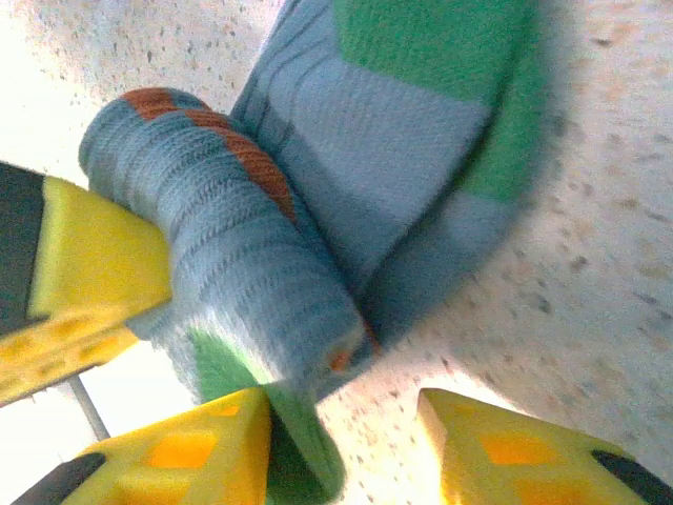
- tip-to-sock at (393, 107) offset (millimeters; count right and up and forward as positive): 12, 60, 39
